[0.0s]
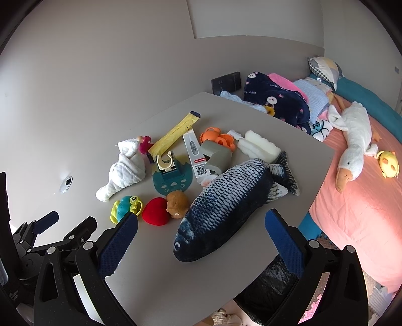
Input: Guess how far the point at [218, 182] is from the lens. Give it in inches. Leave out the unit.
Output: 8.3
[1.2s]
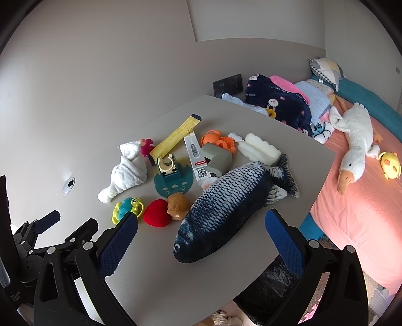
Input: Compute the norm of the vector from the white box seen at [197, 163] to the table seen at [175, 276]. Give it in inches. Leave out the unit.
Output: 7.7
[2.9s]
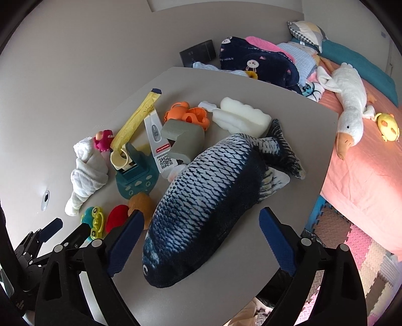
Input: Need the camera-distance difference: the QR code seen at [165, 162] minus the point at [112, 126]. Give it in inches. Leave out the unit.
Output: -5.1
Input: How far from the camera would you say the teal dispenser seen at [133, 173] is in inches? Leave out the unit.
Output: 8.4
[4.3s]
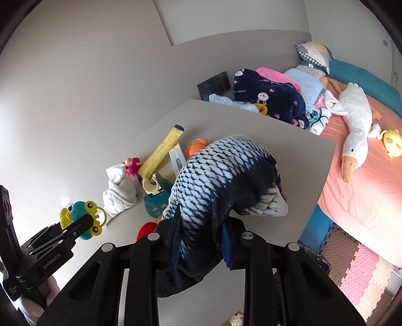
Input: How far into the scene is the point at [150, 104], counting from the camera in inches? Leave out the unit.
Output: 17.8
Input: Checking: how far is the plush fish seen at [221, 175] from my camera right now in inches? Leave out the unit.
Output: 3.8
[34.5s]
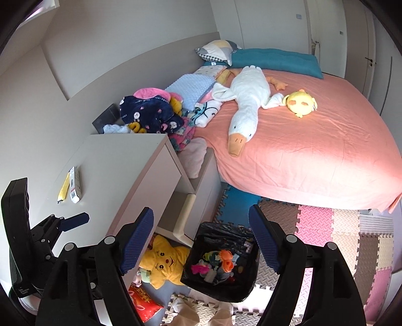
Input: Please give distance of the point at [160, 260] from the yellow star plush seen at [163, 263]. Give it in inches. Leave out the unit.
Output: 1.1
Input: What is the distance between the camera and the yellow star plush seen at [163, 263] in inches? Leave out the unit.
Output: 30.2
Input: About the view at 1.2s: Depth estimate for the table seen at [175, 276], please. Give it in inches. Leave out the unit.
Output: 7.1
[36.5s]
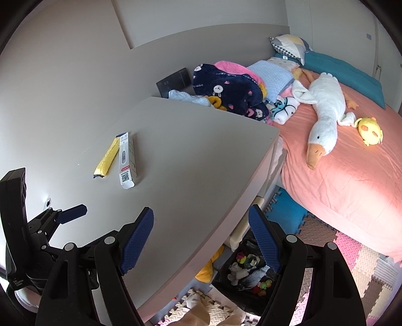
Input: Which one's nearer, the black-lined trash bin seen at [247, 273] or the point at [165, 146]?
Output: point at [165, 146]
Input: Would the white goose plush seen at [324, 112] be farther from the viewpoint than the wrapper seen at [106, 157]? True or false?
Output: true
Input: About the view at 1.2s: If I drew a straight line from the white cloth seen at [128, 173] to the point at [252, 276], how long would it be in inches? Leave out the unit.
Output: 10.8
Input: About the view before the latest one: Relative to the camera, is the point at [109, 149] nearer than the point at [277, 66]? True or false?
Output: true
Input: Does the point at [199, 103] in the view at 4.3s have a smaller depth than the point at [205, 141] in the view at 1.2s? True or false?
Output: false
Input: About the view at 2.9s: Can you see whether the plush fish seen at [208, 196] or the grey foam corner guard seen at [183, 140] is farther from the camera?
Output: grey foam corner guard
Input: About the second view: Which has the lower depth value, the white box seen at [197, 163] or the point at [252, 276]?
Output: point at [252, 276]
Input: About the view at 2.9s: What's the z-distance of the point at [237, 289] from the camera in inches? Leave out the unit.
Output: 4.7
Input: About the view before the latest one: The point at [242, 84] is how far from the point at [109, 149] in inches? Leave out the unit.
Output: 32.9
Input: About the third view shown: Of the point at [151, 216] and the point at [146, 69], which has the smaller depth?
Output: point at [151, 216]
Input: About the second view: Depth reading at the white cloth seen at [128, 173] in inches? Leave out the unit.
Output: 10.8
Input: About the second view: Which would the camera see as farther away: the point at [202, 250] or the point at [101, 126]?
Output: point at [101, 126]
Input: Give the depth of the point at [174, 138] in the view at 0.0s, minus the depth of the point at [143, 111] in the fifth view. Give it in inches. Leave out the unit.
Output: -11.7
